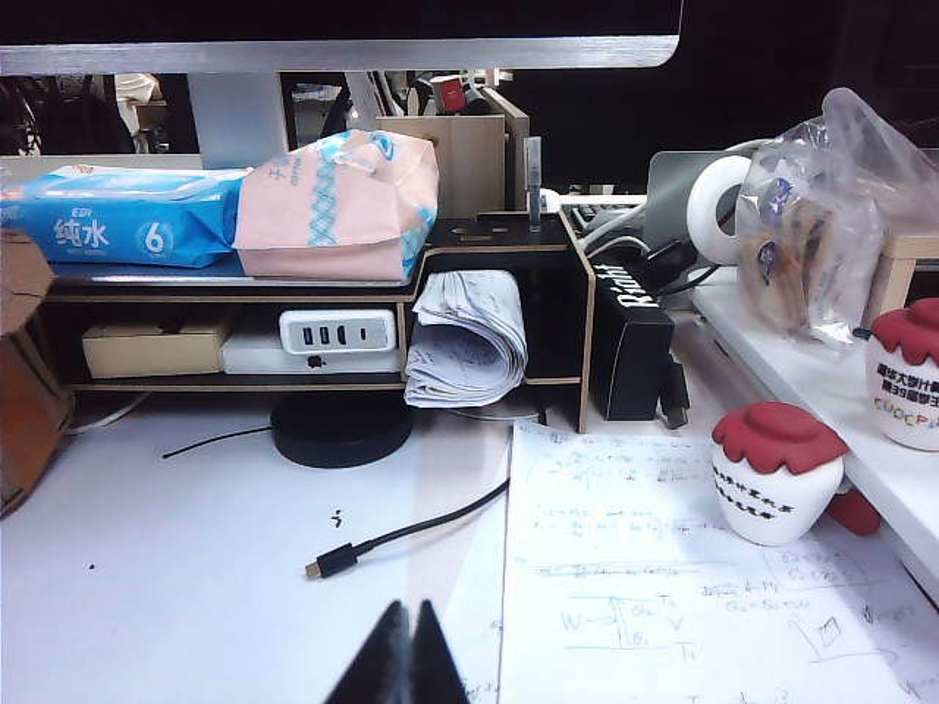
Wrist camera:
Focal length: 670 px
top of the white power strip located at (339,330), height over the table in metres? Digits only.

0.088

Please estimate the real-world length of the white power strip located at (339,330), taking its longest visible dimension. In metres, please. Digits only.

0.076

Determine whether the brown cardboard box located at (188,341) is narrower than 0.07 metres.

yes

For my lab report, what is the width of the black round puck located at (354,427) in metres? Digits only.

0.094

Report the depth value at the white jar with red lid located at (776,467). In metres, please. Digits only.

0.344

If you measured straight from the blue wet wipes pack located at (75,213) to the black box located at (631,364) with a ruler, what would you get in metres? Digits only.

0.392

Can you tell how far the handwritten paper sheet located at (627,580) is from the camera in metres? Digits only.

0.349

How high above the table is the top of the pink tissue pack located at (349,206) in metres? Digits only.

0.190

